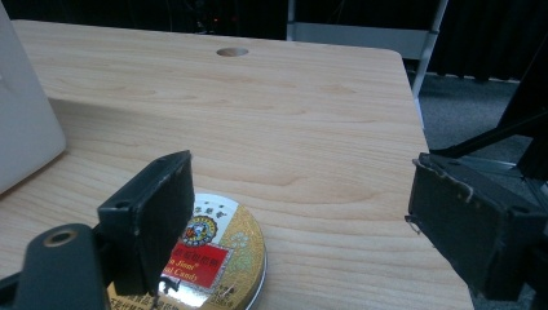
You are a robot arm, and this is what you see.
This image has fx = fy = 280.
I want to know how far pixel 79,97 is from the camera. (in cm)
29.5 centimetres.
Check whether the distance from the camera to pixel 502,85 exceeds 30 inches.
Yes.
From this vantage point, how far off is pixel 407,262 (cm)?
14.2 centimetres.
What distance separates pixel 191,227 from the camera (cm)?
12.9 centimetres.
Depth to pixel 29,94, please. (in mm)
176 millimetres.
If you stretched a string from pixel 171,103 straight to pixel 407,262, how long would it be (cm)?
24.6 centimetres.
